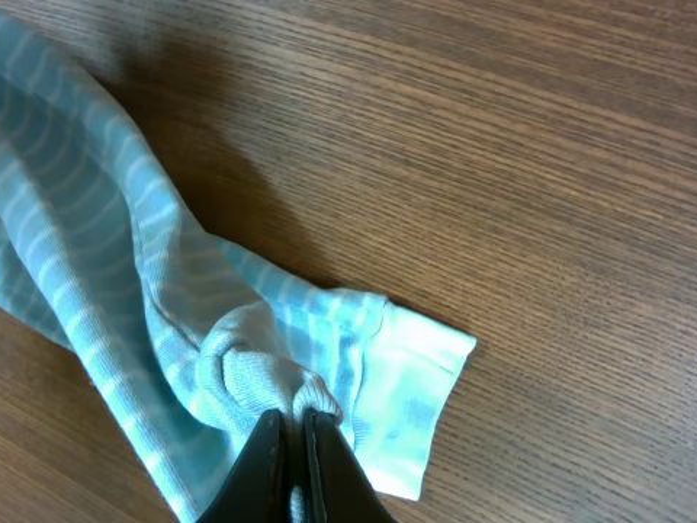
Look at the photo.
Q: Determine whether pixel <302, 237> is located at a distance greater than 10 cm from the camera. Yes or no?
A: yes
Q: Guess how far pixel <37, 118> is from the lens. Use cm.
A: 17.6 cm
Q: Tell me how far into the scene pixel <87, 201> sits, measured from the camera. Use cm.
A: 17.6 cm
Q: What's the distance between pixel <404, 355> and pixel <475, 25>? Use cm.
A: 11.9 cm
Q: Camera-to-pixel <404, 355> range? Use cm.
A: 17.8 cm
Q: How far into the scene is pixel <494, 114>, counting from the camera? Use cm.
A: 16.8 cm
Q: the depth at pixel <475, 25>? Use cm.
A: 16.6 cm
